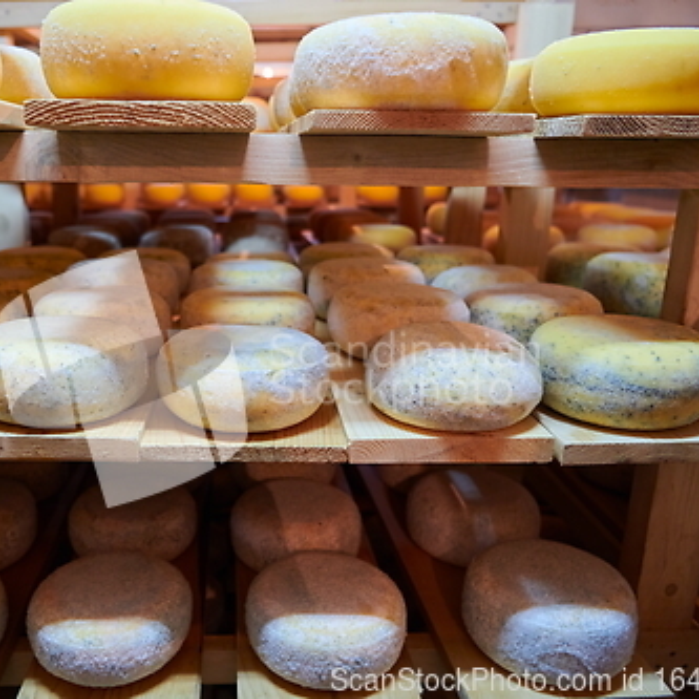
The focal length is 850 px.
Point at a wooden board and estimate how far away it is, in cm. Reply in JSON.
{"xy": [412, 122], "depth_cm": 98.6}
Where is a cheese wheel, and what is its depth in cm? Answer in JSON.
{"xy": [399, 64], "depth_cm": 97.9}
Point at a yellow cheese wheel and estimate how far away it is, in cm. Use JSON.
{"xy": [641, 72], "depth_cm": 100.9}
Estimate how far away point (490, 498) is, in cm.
141.9
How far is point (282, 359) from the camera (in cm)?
108.9
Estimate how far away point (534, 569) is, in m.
1.231
